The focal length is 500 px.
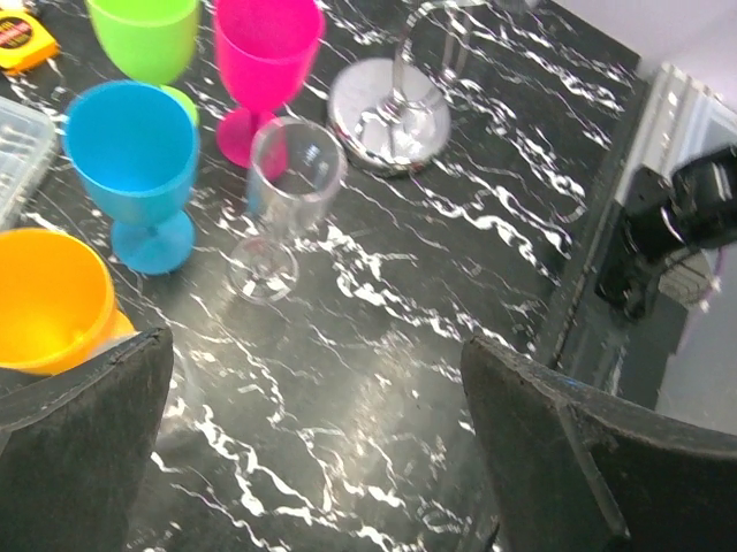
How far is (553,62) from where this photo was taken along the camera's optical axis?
0.685 m

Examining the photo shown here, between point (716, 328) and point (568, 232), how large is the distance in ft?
0.698

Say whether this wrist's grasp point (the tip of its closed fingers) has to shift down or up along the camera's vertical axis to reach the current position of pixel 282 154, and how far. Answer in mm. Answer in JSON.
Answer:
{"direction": "up", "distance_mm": 93}

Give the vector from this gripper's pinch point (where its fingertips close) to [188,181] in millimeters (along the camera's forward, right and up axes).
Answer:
(179, -106, 83)

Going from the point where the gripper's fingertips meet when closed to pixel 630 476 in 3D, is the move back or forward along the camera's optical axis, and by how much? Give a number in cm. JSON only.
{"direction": "back", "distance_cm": 7.6}

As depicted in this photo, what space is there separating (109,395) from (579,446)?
9.2 cm

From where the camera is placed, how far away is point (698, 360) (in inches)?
23.60

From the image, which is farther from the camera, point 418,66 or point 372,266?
point 418,66

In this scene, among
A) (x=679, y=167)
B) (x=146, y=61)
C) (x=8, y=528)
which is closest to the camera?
(x=8, y=528)

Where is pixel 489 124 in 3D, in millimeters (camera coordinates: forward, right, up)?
(620, 146, 184)

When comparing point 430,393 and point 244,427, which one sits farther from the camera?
point 430,393

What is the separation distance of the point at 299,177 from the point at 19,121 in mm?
290

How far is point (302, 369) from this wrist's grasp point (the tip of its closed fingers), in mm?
322

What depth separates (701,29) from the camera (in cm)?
68.9

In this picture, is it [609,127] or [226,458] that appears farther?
[609,127]

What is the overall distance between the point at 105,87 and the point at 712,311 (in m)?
0.683

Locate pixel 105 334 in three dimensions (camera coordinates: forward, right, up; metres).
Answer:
(0.282, -0.157, -0.035)

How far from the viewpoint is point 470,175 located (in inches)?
23.10

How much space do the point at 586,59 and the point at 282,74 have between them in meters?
0.510

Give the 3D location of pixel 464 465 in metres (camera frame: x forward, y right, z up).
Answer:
(0.479, 0.090, -0.180)

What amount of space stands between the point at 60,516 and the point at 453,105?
606 millimetres

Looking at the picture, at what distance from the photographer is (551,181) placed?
2.032 ft

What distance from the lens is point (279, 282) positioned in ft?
1.570

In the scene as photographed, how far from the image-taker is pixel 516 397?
111mm

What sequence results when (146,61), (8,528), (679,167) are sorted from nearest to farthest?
(8,528) → (146,61) → (679,167)

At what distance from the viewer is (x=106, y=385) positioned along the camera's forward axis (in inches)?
3.92

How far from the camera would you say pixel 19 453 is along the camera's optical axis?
2.73 inches
